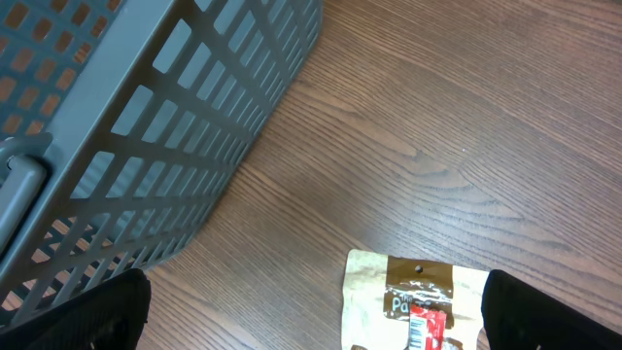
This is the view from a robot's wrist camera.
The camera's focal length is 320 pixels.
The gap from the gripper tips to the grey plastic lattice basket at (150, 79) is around 117 millimetres.
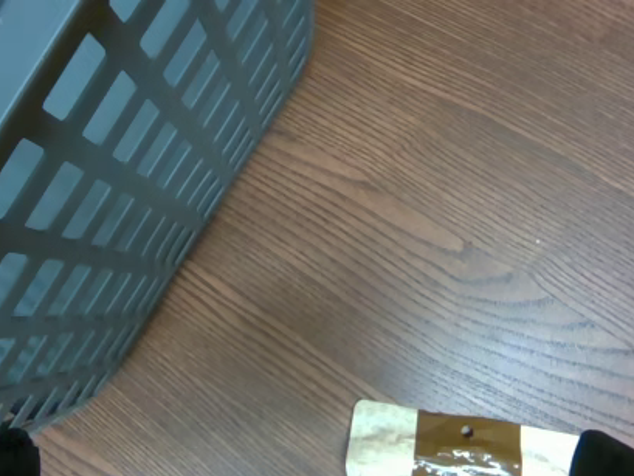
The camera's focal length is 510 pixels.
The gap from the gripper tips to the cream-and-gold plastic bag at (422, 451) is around 269 millimetres.
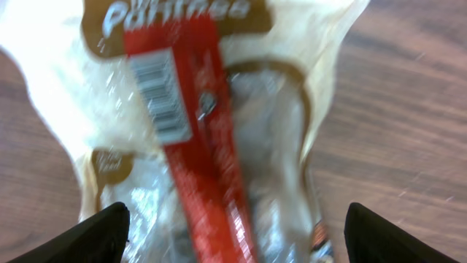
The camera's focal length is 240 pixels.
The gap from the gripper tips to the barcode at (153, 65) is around 65 millimetres.
